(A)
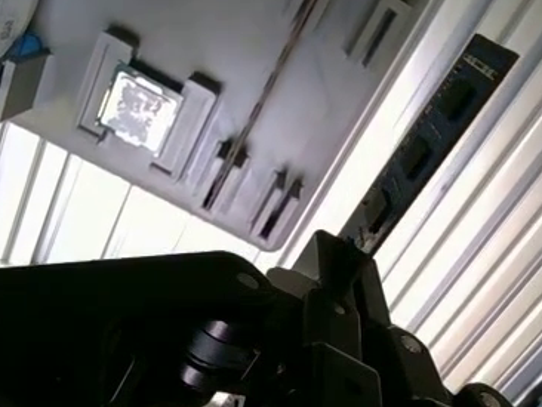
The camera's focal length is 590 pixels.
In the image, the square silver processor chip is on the left.
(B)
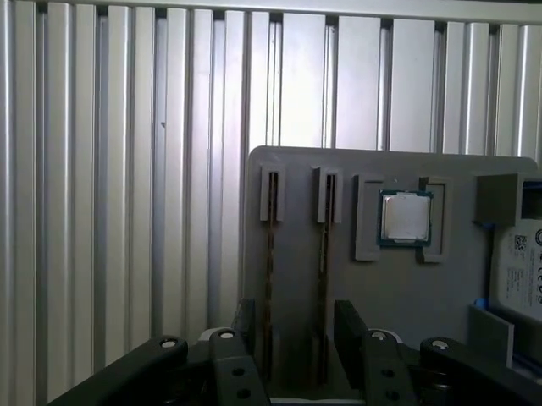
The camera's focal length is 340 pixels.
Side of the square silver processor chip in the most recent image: right.
